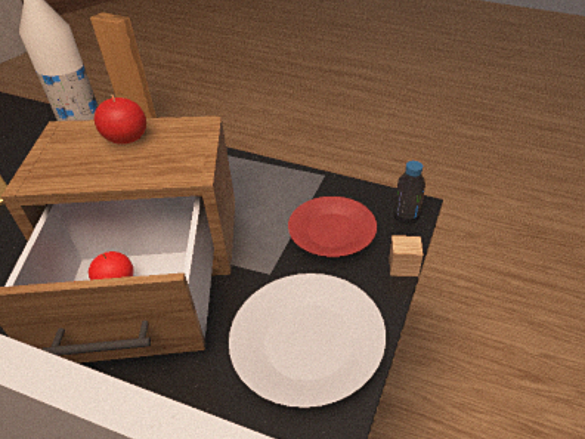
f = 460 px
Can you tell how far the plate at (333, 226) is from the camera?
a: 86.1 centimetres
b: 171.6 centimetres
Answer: a
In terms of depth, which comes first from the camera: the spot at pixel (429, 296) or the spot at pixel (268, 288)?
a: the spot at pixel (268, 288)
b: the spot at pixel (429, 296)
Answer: a
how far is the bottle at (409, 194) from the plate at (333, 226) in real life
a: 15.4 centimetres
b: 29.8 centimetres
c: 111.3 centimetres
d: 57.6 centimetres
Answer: a
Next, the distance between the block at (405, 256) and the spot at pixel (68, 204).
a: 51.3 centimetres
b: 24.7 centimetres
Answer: a
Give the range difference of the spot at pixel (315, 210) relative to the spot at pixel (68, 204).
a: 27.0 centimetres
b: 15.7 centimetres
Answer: b
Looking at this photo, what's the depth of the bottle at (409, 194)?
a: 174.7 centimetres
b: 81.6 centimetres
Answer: b
